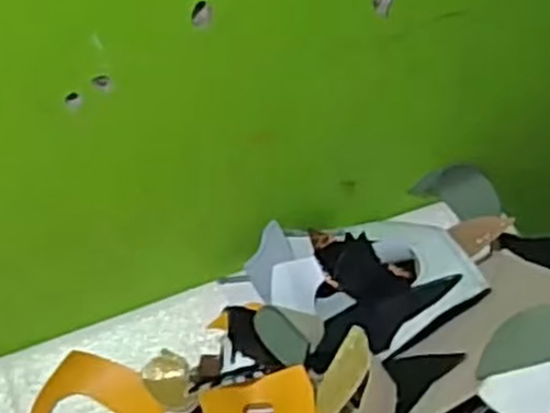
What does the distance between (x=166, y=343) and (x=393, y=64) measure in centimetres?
33.2

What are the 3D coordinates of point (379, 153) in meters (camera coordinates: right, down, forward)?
(0.098, -0.050, 0.779)

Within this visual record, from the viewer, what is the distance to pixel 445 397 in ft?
2.03

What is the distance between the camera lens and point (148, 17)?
0.59m

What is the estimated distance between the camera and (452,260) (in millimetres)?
755

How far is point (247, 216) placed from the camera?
0.78 meters

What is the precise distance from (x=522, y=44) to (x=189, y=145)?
33.0 cm

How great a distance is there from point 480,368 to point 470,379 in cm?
1.1

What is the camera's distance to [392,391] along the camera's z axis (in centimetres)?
59.4

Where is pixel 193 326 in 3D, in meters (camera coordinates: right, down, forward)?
(-0.080, 0.117, 0.786)

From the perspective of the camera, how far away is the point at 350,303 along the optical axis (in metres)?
0.74

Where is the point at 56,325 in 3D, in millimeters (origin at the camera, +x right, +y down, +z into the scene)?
(-216, 117, 795)

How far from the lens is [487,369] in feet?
2.04

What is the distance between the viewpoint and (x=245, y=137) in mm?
688

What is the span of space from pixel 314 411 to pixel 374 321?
14.4cm

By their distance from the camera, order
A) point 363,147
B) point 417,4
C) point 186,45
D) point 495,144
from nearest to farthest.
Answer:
point 186,45
point 417,4
point 363,147
point 495,144

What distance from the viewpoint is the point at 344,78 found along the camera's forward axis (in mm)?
690

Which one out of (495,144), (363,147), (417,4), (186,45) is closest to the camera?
(186,45)

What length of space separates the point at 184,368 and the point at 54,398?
4.68 inches

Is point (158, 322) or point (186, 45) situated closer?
point (186, 45)

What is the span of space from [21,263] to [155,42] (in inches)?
10.26

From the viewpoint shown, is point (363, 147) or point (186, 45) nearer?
point (186, 45)
